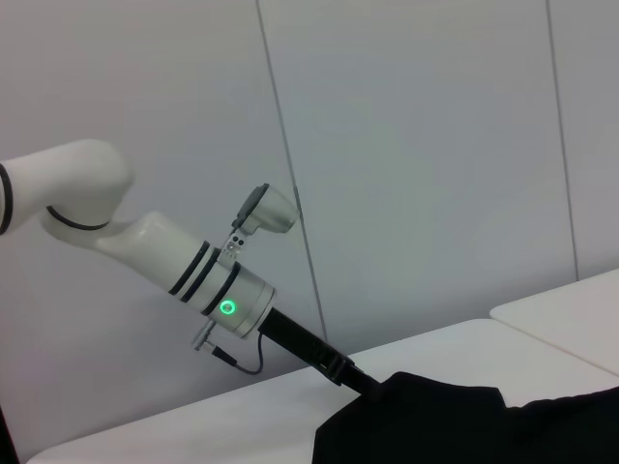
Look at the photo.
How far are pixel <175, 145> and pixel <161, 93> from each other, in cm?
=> 6.3 cm
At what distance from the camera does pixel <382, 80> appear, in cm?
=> 76.8 cm
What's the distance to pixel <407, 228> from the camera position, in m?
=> 0.813 m
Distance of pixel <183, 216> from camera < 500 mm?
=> No
